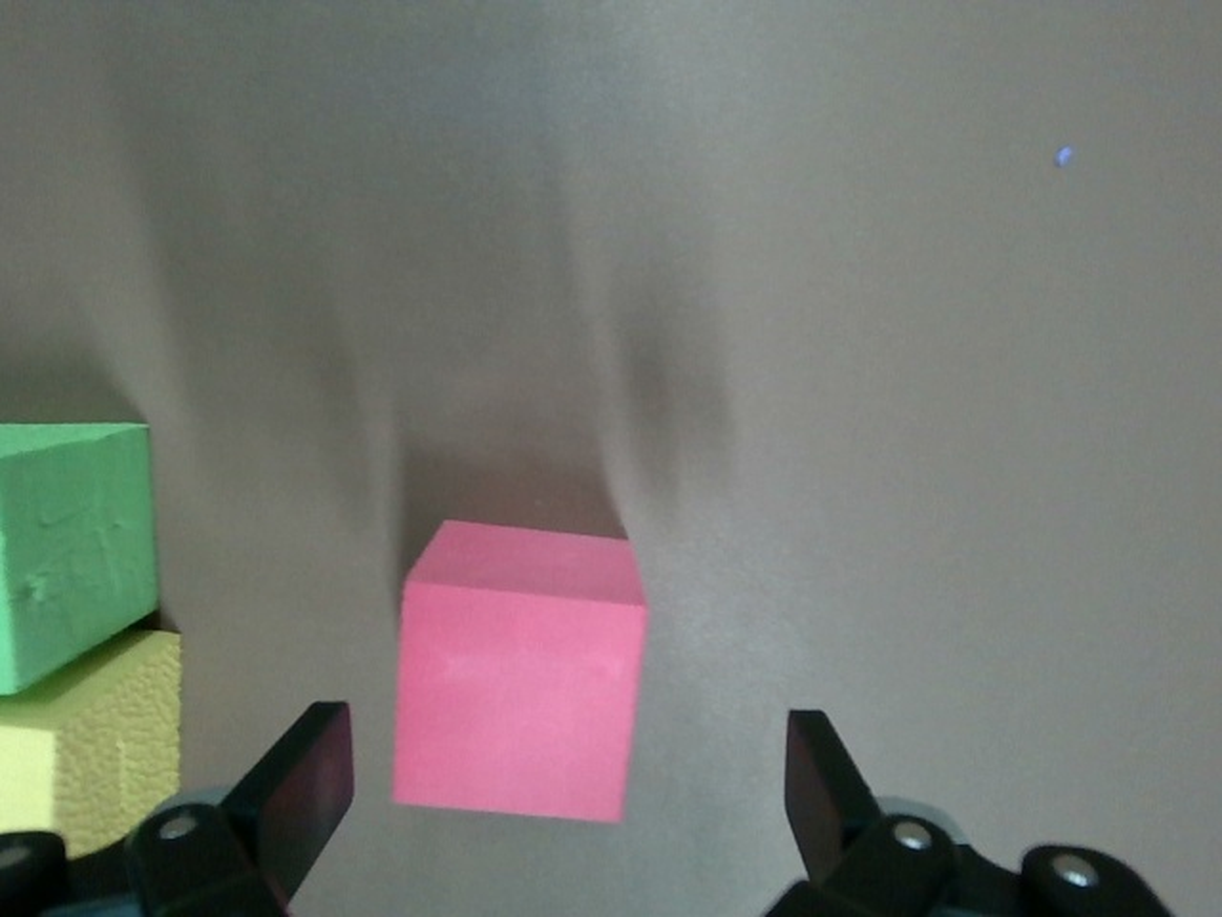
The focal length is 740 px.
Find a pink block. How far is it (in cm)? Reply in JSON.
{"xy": [520, 669], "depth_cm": 18.1}
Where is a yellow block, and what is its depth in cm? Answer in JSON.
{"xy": [86, 734], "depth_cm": 19.2}
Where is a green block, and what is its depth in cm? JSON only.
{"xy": [67, 543], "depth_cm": 19.2}
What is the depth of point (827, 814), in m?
0.119
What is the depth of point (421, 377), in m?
0.225
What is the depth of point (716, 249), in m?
0.222
